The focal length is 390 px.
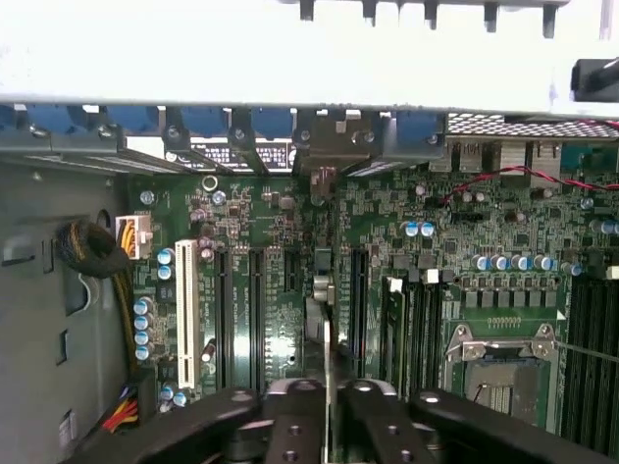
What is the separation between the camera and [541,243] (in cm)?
24.3

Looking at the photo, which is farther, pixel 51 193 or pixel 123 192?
pixel 123 192

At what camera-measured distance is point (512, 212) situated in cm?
23.7

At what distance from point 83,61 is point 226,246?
0.525 feet

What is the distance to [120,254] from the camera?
189mm

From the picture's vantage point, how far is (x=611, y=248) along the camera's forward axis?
24.6cm

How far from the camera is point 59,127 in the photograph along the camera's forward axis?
10.9 cm

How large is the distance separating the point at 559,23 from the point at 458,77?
204mm

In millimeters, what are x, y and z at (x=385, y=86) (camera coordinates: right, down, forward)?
(16, -30, 81)

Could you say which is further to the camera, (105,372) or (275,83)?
(105,372)

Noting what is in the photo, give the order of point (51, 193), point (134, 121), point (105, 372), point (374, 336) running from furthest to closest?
point (374, 336) > point (105, 372) > point (51, 193) > point (134, 121)

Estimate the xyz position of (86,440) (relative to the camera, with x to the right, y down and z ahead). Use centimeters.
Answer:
(-10.6, 9.9, 18.0)

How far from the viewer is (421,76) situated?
81 millimetres

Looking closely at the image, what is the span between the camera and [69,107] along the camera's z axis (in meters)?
0.105

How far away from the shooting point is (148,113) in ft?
0.354

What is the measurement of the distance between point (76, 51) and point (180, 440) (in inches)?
3.30

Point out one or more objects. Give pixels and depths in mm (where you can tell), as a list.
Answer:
- black connector strips (256, 311): 235 mm
- silver processor socket (501, 365): 245 mm
- white connector strip (187, 311): 222 mm
- gpu (329, 338)

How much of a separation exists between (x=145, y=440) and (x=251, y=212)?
160 millimetres
